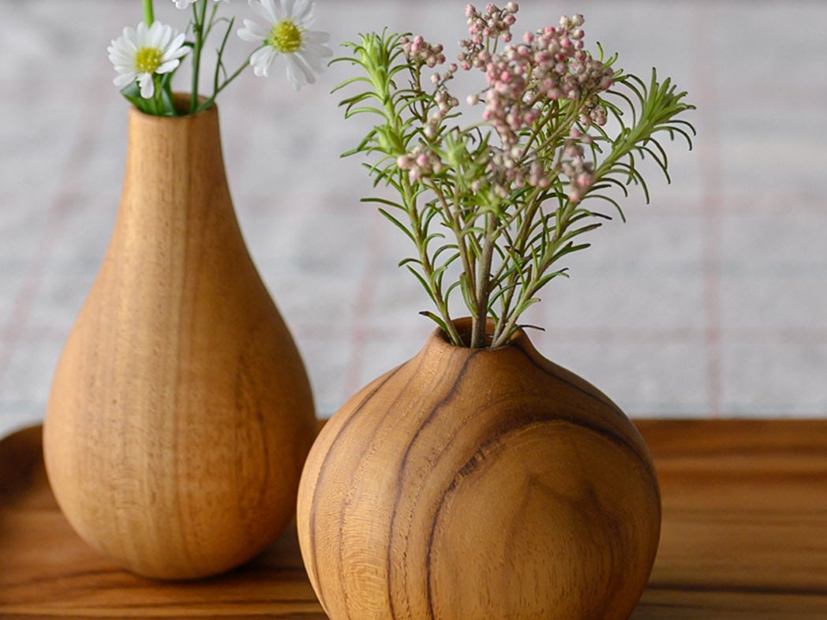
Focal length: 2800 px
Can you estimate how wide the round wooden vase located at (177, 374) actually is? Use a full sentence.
The round wooden vase located at (177, 374) measures 2.2 inches across.
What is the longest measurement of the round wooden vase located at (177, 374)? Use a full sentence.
The length of the round wooden vase located at (177, 374) is about 4.1 inches.
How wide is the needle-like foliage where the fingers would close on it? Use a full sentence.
Width-wise, the needle-like foliage comes in at 2.4 inches.
